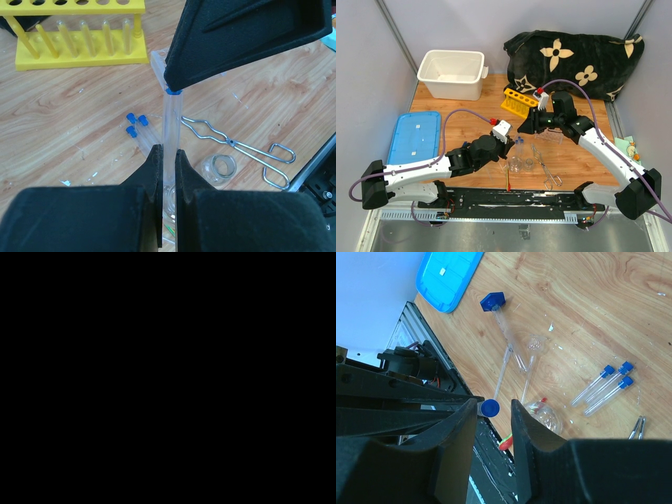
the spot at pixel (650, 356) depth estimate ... 273 mm
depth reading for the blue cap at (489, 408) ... 144 mm
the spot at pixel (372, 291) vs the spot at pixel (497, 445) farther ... the spot at pixel (372, 291)
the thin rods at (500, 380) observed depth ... 431 mm
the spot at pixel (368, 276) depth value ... 600 mm
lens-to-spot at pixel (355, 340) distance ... 705 mm
